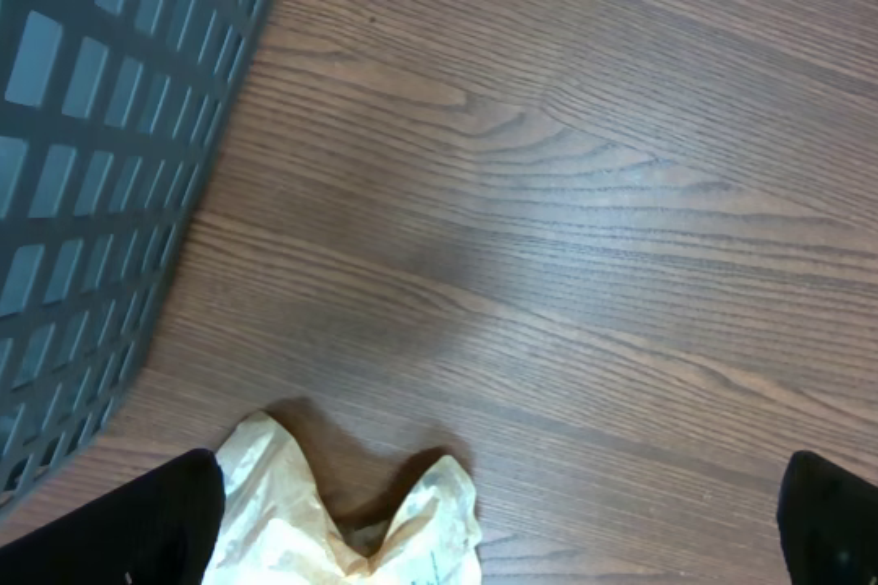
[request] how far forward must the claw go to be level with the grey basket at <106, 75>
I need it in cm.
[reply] about 12.7 centimetres
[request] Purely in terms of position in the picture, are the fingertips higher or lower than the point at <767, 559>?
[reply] higher
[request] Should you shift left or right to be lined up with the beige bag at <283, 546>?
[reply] left
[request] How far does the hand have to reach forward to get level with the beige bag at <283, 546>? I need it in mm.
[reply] about 142 millimetres
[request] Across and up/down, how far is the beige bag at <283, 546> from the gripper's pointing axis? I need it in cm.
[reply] left: 12.5 centimetres, down: 19.9 centimetres
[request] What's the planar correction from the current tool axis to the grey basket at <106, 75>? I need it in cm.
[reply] left: 13.6 centimetres, up: 6.0 centimetres
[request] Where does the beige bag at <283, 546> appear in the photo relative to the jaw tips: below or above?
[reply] below
